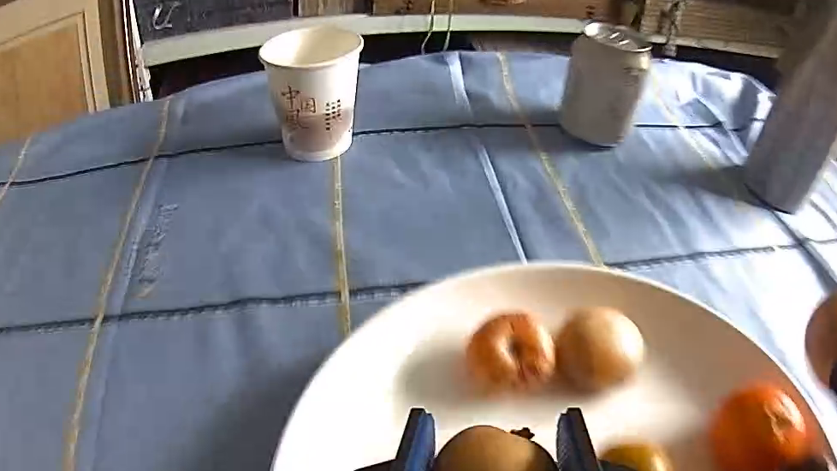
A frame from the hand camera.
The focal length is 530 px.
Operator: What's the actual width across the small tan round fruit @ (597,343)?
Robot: I'd put it at 4.3 cm.
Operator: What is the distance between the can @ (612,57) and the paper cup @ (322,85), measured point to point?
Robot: Straight line: 21.0 cm.
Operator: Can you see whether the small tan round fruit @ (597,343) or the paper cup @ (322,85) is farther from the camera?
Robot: The more distant is the paper cup.
